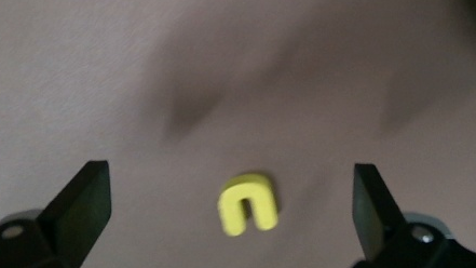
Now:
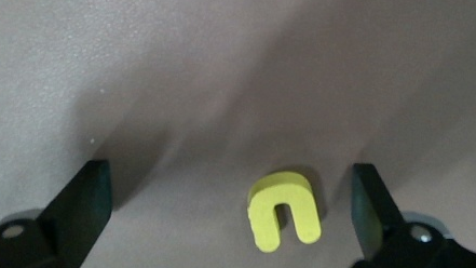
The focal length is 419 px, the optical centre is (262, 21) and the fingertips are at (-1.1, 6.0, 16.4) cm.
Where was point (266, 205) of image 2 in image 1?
[233, 199]
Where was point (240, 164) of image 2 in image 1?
[215, 167]
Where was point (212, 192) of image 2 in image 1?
[192, 189]
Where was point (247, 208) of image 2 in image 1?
[218, 201]
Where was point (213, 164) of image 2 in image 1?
[194, 167]
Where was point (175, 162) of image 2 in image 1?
[163, 164]
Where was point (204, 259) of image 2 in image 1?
[184, 241]
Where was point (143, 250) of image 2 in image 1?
[136, 232]
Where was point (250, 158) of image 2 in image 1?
[224, 162]
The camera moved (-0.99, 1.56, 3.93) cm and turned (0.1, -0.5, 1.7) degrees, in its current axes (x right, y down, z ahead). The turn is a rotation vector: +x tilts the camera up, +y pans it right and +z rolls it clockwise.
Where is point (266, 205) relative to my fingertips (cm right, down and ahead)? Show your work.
In image 1: (233, 199)
Lens distortion: small
Corrected for the turn = (233, 199) rotated by (-0.1, 0.5, -1.7) degrees = (242, 201)
Parallax in x = 242 - 266 = -24 px
Pixels from centre = 242 - 262 = -20 px
Depth = (focal length · move right - pixels from centre · move ahead) / parallax = (419 · (-0.99) - (-20) · 3.93) / (-24) = (-414.81 - (-78.6)) / (-24) = -336.21 / (-24) = 14.0 cm
Right of the camera = (x - centre x) · depth / focal length = (266 - 262) · 14.0 / 419 = 0.1 cm
Down from the camera = (y - centre y) · depth / focal length = (205 - 21) · 14.0 / 419 = 6.1 cm
From the fingertips = (right, down, depth) - fingertips = (0.1, 6.1, 14.0) - (-1.1, 6.0, 16.4) = (1.2, 0.1, -2.4) cm
Between the fingers? yes
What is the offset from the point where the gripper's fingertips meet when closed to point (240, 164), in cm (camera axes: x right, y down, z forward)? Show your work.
In image 1: (215, 167)
Lens distortion: small
Corrected for the turn = (215, 167) rotated by (-0.1, 0.5, -1.7) degrees = (223, 169)
Parallax in x = 223 - 240 = -17 px
Pixels from centre = 223 - 262 = -39 px
Depth = (focal length · move right - pixels from centre · move ahead) / parallax = (419 · (-0.99) - (-39) · 3.93) / (-17) = (-414.81 - (-153.27)) / (-17) = -261.54 / (-17) = 15.4 cm
Right of the camera = (x - centre x) · depth / focal length = (240 - 262) · 15.4 / 419 = -0.8 cm
Down from the camera = (y - centre y) · depth / focal length = (164 - 21) · 15.4 / 419 = 5.3 cm
From the fingertips = (right, down, depth) - fingertips = (-0.8, 5.3, 15.4) - (-1.1, 6.0, 16.4) = (0.3, -0.7, -1.0) cm
Between the fingers? yes
